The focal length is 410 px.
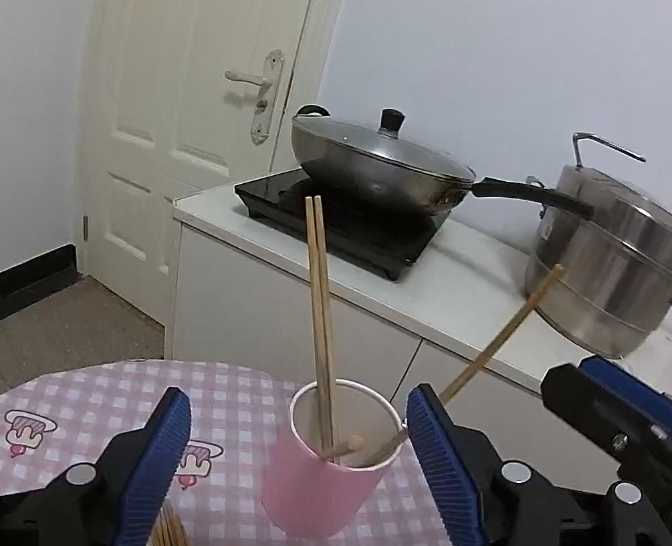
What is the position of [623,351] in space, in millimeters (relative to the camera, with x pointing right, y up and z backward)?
(457, -118, -529)

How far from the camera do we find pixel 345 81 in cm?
89.7

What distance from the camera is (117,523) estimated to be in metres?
0.059

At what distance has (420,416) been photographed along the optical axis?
10.8 centimetres

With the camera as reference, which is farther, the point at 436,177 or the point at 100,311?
the point at 100,311

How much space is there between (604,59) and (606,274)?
509 millimetres

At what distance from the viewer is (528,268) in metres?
0.636

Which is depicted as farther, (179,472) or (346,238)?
(346,238)

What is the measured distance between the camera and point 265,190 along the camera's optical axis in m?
0.612

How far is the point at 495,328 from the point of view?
52.0 cm

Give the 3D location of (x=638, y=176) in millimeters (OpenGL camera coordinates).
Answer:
(659, 212, -700)

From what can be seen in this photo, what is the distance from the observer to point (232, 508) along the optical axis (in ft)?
0.923

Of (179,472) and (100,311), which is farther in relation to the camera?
(100,311)

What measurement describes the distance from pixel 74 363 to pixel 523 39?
1568 mm

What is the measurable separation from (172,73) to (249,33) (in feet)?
0.978

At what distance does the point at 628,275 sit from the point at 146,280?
146.6 cm

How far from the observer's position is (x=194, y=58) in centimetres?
102.5
